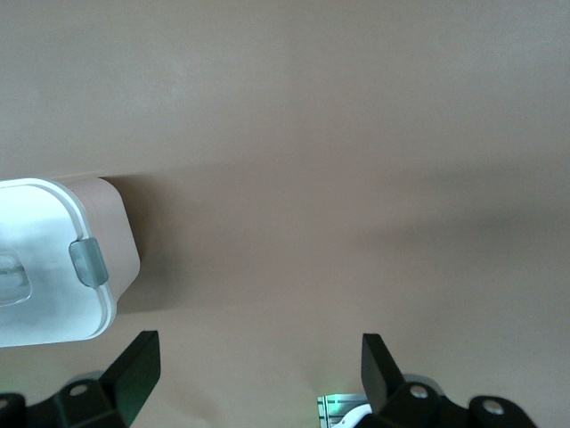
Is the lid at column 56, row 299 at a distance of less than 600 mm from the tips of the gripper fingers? Yes
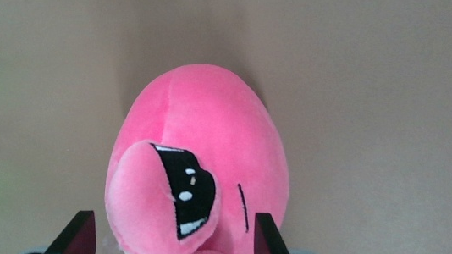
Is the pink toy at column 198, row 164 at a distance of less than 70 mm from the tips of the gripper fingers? Yes
